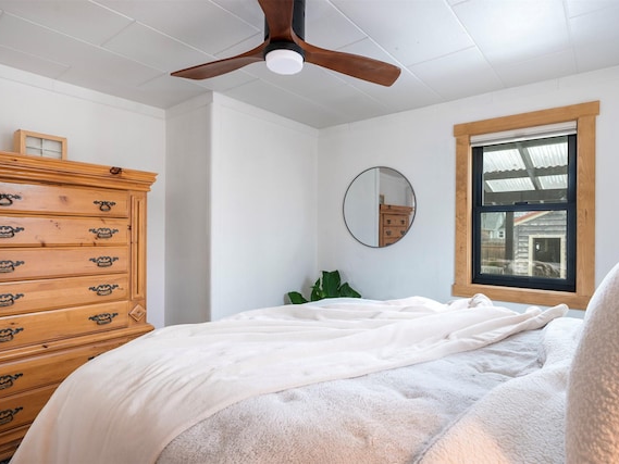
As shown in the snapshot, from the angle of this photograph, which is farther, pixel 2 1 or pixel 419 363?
pixel 2 1

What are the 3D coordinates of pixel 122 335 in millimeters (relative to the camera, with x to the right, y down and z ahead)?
(-1274, 706, 2409)

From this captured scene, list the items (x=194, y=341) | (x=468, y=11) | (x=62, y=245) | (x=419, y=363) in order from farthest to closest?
(x=62, y=245) > (x=468, y=11) > (x=194, y=341) > (x=419, y=363)

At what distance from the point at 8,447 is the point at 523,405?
264cm

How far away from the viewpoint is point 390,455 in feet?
2.17

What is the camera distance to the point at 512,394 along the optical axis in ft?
2.45

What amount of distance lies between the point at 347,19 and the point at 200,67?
86 cm

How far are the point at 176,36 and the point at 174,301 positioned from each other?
2.18 metres

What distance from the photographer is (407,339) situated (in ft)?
4.51

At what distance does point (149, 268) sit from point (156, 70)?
1.69 metres

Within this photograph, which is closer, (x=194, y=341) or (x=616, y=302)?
(x=616, y=302)

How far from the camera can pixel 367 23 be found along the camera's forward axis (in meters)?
1.94

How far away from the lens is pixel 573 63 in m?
2.34

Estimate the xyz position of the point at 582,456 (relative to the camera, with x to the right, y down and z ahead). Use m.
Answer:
(0.37, 0.31, 0.47)

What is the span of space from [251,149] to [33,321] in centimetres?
208

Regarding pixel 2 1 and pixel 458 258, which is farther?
pixel 458 258

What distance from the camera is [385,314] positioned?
1.75m

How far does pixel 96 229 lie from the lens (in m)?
2.34

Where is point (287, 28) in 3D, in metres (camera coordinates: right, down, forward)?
(-0.10, -0.92, 1.57)

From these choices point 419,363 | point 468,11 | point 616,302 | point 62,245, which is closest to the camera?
point 616,302

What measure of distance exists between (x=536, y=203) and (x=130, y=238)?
313 centimetres

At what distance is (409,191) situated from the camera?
328 cm

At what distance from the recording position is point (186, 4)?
1815mm
